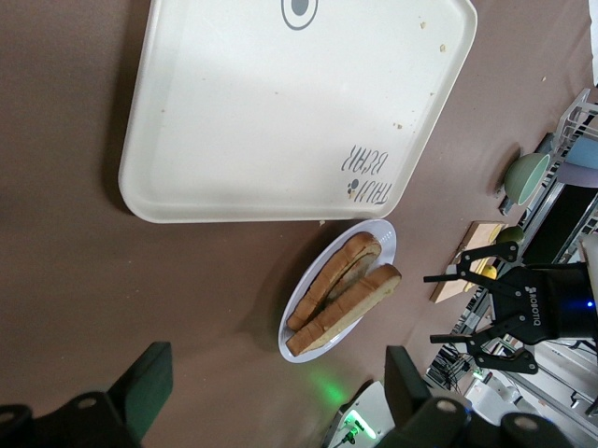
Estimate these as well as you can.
The distance from the fingertips to the plate near column 378, row 228 is 12 inches.
Along the tool axis, the slice near column 378, row 285 sits beyond the tool tip by 8 inches.
Measured sideways from the fingers, the position of the slice near column 378, row 285 is 4 inches right.
